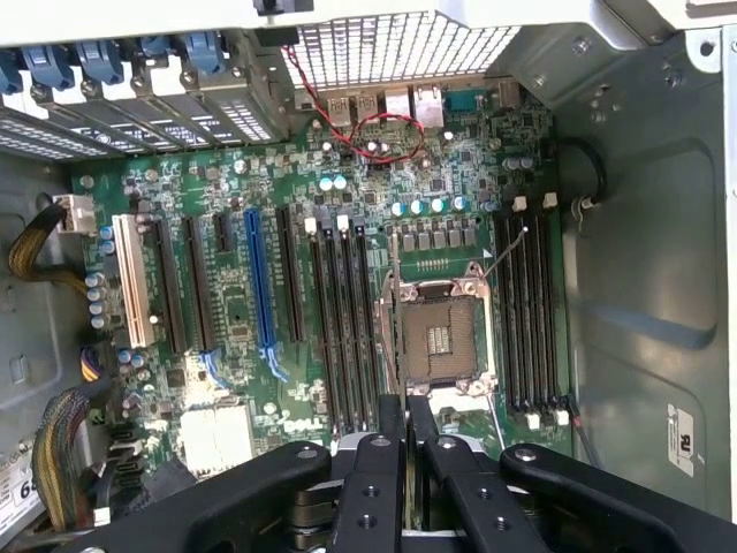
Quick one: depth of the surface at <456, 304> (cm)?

31.3

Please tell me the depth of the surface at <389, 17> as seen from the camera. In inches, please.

7.1

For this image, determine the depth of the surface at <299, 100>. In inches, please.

10.7

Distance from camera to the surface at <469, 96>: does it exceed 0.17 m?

yes

